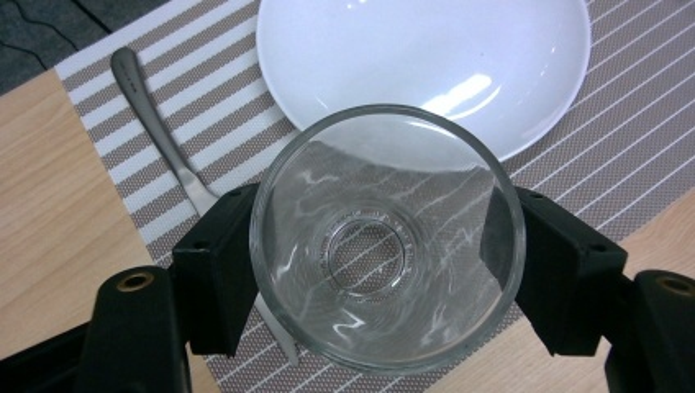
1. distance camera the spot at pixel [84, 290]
0.207 metres
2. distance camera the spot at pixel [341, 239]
0.192 metres
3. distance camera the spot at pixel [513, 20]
0.230 metres
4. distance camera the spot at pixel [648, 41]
0.225 metres
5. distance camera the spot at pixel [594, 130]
0.212 metres
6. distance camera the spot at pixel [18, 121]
0.238 metres
